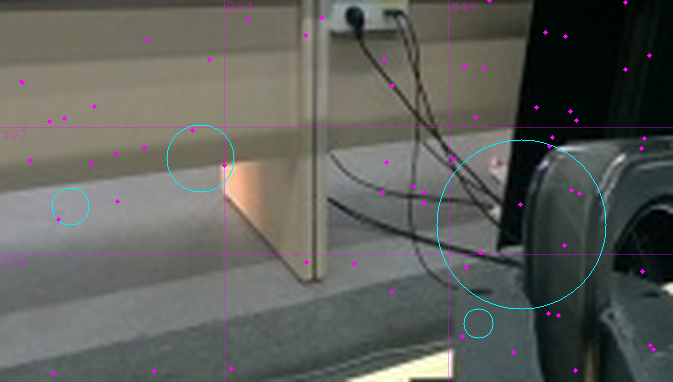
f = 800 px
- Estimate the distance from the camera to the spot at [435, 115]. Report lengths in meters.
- 1.86 metres.
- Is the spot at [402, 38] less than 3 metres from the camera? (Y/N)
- Y.
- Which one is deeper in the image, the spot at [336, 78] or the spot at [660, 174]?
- The spot at [336, 78].
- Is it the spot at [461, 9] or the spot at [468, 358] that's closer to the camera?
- The spot at [468, 358].
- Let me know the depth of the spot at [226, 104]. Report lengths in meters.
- 1.70 metres.
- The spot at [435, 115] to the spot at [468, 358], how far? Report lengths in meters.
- 1.80 metres.
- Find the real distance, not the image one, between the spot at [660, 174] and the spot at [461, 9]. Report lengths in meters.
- 1.74 metres.
